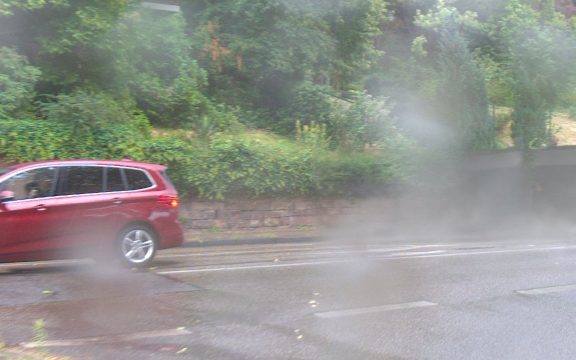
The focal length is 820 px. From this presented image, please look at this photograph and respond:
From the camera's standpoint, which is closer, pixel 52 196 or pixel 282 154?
pixel 52 196

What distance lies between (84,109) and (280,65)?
881 centimetres

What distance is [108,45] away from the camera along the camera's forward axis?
2189cm

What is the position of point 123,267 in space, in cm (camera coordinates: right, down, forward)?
(-253, 127, 1269)

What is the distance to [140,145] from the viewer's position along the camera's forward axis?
20.3m

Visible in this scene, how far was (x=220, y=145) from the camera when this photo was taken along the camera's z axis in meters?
21.6

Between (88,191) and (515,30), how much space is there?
23.0m

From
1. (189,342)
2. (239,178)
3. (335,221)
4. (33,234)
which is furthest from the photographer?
(335,221)

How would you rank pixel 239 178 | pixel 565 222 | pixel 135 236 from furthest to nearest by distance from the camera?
pixel 565 222 > pixel 239 178 > pixel 135 236

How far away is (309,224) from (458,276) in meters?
12.0

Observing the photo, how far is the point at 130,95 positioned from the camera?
23.8m

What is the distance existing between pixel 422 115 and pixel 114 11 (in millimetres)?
13206

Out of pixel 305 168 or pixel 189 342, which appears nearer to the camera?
pixel 189 342

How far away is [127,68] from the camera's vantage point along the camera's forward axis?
79.0ft

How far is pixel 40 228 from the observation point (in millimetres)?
11720

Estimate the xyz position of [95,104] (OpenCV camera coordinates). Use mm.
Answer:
(-4693, -1757, 20068)

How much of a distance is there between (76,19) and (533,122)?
52.0 ft

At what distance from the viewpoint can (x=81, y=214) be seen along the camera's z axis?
12015 mm

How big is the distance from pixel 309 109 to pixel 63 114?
9.49m

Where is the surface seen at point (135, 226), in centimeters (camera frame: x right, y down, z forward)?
(-232, 68, 1251)

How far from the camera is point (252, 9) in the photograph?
88.8 ft

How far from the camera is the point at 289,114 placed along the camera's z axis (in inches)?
1110

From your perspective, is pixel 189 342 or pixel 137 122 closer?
pixel 189 342
